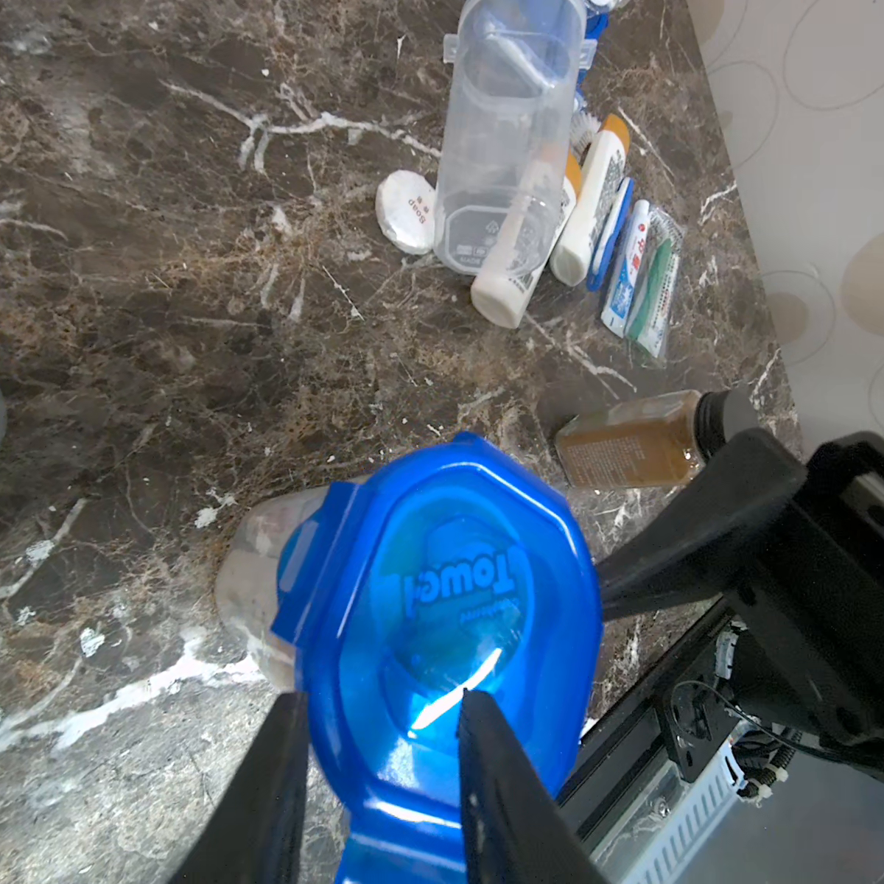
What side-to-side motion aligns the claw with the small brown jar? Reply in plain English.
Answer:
Looks like 15.0 cm to the right.
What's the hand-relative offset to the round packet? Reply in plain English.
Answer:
1.3 cm to the right, 7.1 cm up and 25.3 cm forward in the hand's frame.
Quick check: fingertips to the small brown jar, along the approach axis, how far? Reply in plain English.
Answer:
The small brown jar is 20.3 cm ahead.
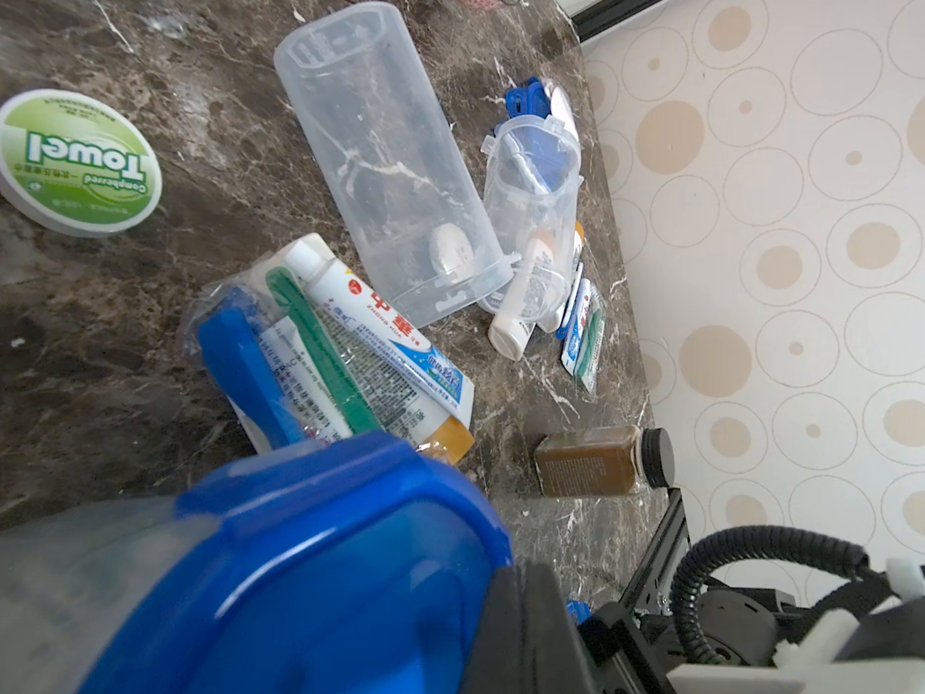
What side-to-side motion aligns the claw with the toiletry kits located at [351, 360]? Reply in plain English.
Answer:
Looks like 7.1 cm to the left.
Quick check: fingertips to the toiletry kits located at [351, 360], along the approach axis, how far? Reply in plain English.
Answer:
The toiletry kits located at [351, 360] is 11.2 cm ahead.
